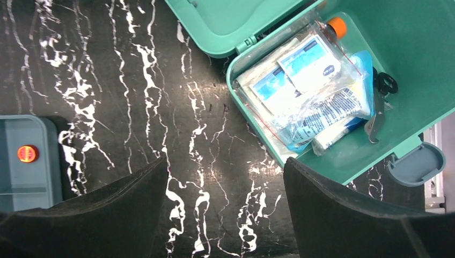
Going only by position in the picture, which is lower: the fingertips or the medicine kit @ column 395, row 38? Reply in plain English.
In the picture, the fingertips appear lower than the medicine kit @ column 395, row 38.
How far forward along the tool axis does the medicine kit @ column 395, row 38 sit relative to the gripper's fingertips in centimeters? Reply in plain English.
The remaining forward travel before the fingers are even with the medicine kit @ column 395, row 38 is 19cm.
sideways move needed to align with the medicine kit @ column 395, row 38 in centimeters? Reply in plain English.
With respect to the gripper tips, the lateral displacement of the medicine kit @ column 395, row 38 is 21cm to the right.
